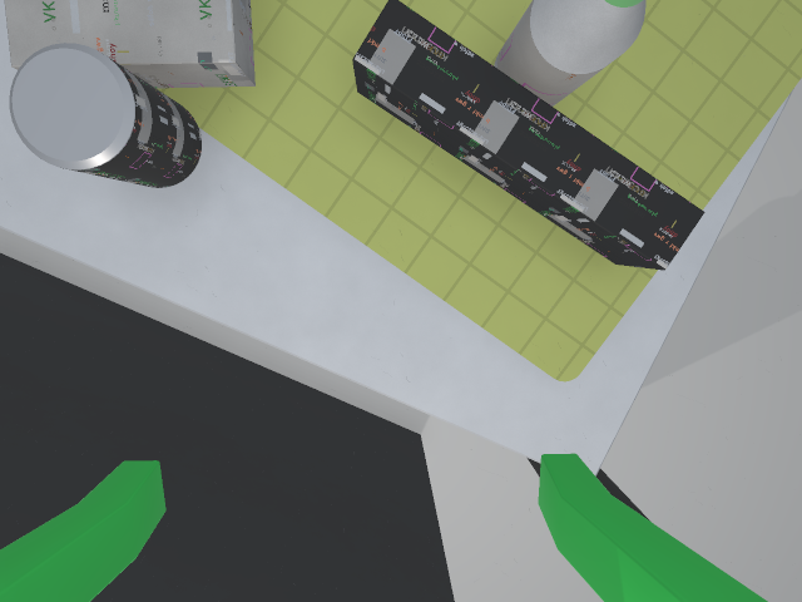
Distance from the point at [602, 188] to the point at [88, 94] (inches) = 12
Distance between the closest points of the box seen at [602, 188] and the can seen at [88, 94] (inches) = 5
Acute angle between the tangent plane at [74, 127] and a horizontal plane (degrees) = 0
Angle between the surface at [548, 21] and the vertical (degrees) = 24
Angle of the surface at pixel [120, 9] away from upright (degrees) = 90
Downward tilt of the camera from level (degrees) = 83
